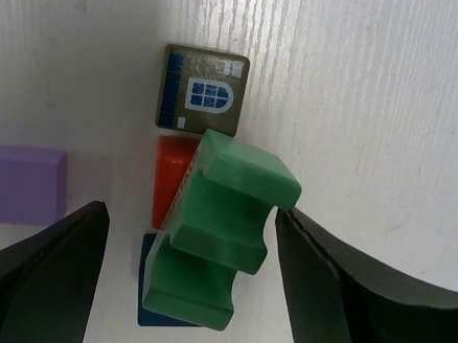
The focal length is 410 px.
**After going 5 cm forward, am I still short of the red block @ 177,151? (yes/no)**
No

**does the purple block @ 23,177 fall within 3 cm of gripper tips
(yes/no)**
No

**The green block @ 211,236 within 4 cm of the fingers' ends? (yes/no)**
Yes

